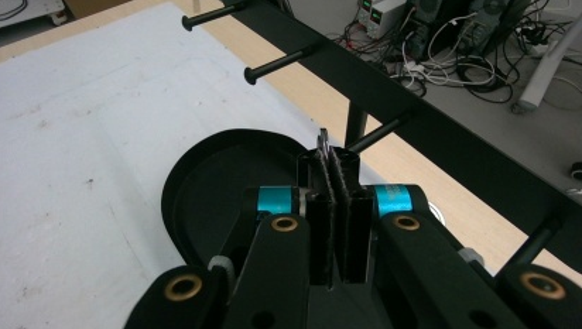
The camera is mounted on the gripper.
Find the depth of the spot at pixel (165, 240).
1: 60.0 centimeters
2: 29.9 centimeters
2

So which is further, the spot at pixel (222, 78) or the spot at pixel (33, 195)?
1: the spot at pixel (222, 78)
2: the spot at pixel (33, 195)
1

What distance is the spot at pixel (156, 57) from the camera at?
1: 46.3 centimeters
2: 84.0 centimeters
1

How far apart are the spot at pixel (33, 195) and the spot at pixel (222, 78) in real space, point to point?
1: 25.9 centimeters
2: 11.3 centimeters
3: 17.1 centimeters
1

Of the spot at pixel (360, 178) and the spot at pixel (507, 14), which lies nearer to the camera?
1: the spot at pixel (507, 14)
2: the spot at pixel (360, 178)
2

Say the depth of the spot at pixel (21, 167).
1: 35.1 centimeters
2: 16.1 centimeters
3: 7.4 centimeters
1

